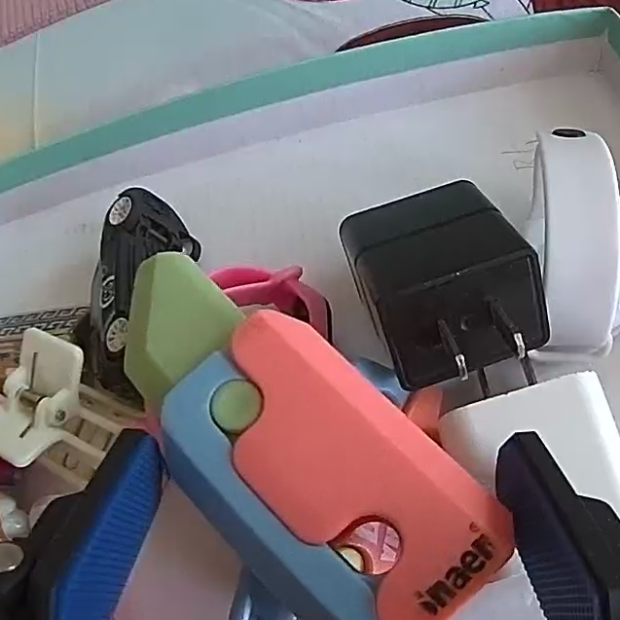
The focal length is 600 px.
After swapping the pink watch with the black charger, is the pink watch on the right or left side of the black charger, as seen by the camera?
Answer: Right
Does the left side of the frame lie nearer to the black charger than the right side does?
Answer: No
